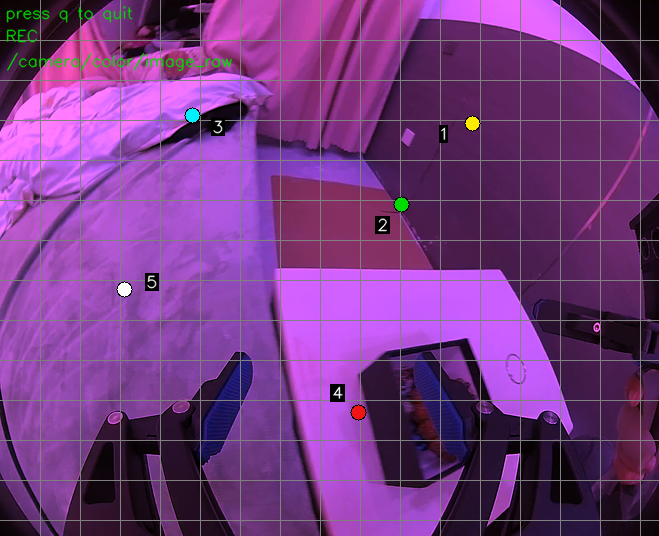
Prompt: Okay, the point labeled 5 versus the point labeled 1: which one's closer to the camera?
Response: point labeled 5

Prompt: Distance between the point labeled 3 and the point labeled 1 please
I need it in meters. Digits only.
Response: 1.014

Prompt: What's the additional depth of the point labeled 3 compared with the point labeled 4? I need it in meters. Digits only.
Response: 0.204

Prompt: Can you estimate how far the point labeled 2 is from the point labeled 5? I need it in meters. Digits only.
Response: 1.332

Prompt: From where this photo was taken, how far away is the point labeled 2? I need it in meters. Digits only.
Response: 1.301

